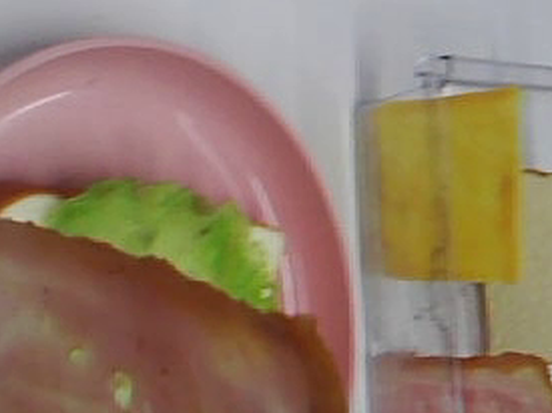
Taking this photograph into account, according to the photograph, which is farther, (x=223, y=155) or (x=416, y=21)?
(x=416, y=21)

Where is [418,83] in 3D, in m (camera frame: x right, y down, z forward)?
(0.063, -0.054, 0.435)

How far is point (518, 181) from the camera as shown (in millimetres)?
402

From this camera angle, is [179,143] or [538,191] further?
[538,191]

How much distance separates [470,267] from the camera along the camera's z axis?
16.37 inches

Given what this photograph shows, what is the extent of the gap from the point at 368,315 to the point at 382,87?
0.11m

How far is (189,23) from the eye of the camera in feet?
1.27

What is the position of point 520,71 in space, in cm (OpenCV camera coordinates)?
(12.2, -6.7, 49.1)

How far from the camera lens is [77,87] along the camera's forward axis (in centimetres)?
33.1

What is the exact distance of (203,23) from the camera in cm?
39.2

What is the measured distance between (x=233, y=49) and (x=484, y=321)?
0.713ft

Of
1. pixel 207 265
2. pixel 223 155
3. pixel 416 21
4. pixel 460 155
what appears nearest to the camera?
pixel 207 265

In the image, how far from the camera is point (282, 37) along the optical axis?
1.401 feet

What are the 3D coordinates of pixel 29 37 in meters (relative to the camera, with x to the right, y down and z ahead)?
(-0.081, -0.056, 0.333)

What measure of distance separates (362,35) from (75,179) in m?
0.19

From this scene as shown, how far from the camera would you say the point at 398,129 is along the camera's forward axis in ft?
1.46

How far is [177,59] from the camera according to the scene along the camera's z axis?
0.34 metres

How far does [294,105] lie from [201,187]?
7.6 centimetres

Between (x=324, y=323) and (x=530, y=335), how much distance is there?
6.29 inches

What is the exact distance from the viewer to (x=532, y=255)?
0.51 meters

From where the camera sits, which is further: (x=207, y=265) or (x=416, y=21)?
(x=416, y=21)

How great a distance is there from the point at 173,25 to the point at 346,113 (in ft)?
0.35

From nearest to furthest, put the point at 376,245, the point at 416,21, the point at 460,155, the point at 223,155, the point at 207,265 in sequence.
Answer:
the point at 207,265, the point at 223,155, the point at 460,155, the point at 376,245, the point at 416,21
